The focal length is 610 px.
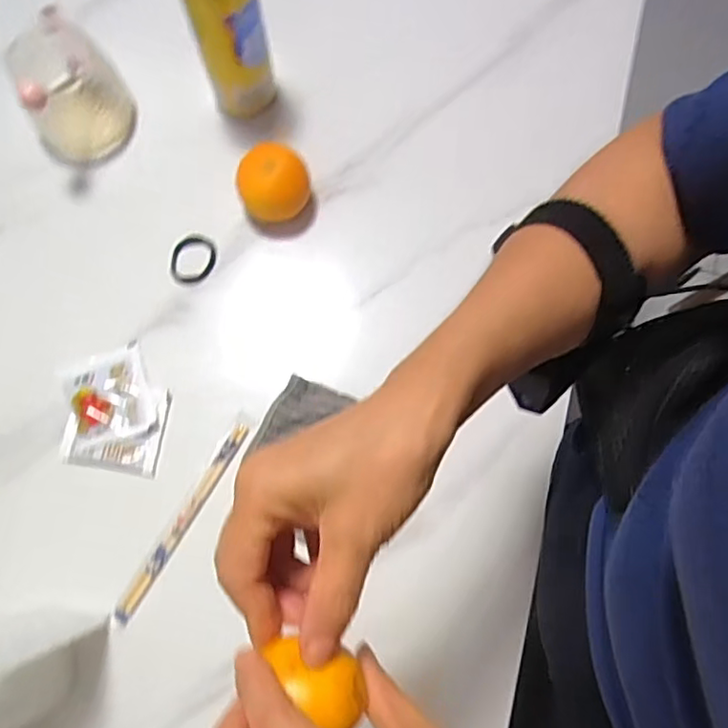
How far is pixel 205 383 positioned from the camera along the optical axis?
57.5 cm

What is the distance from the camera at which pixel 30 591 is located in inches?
20.25

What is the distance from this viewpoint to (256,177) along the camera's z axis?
1.872 ft

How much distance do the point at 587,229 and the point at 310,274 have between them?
34.7cm

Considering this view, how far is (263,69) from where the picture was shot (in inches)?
23.21

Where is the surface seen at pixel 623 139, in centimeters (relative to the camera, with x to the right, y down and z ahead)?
(13.3, -11.5, 32.7)

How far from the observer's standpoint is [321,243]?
2.008 feet

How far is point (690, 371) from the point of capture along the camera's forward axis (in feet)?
1.107

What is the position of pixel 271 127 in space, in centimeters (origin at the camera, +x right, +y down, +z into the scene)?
(-9.6, -24.3, 65.6)

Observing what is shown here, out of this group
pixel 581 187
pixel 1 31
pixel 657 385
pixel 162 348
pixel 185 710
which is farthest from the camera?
pixel 1 31

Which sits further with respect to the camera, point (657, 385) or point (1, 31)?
point (1, 31)

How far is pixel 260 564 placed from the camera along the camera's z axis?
23.6 cm

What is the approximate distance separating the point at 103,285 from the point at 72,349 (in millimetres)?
70

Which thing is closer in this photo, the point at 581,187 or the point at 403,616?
the point at 581,187

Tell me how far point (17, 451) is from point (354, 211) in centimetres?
39.1

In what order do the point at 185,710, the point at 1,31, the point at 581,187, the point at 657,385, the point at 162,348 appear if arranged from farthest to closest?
1. the point at 1,31
2. the point at 162,348
3. the point at 185,710
4. the point at 657,385
5. the point at 581,187

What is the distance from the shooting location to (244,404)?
570 mm

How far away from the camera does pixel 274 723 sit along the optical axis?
0.199 m

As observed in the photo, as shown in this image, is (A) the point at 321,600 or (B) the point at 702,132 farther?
(B) the point at 702,132

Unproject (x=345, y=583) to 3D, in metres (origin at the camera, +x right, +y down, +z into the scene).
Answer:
(-0.007, 0.085, 0.228)

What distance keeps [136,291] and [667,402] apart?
1.570ft

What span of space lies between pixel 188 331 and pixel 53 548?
0.761ft

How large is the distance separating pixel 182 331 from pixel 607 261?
0.412 m
